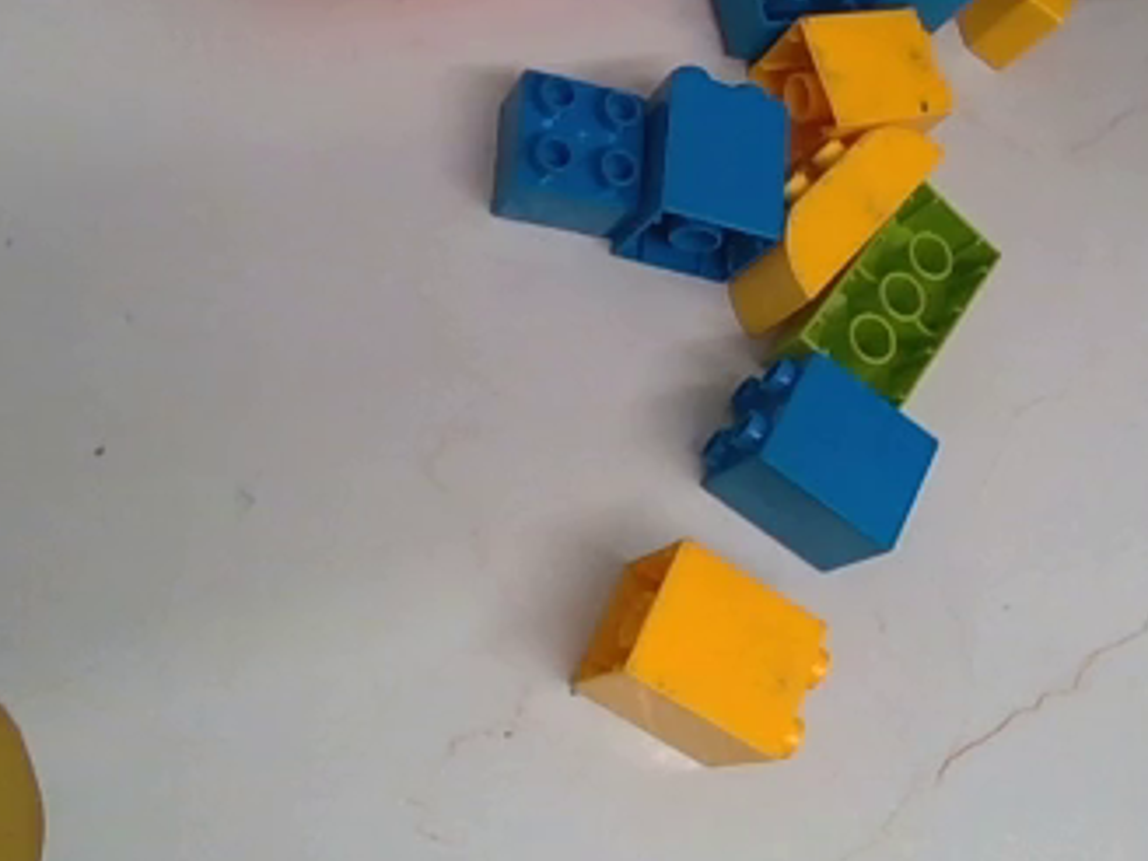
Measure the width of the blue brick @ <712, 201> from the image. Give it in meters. I'd estimate 0.03 meters.
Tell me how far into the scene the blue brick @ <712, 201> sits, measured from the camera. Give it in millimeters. It's about 322 millimeters away.
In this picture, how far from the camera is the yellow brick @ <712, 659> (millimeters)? Its depth is about 283 millimeters.
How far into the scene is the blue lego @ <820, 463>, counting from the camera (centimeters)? It's roughly 31 centimeters from the lens.
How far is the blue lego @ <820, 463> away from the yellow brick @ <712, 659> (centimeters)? About 5 centimeters.
